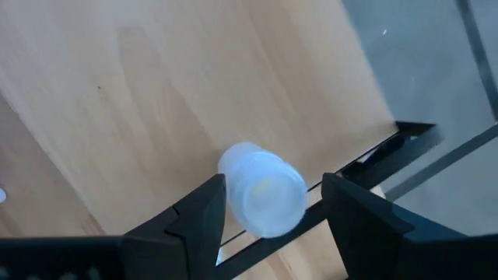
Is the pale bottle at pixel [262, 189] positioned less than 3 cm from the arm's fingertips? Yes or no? Yes
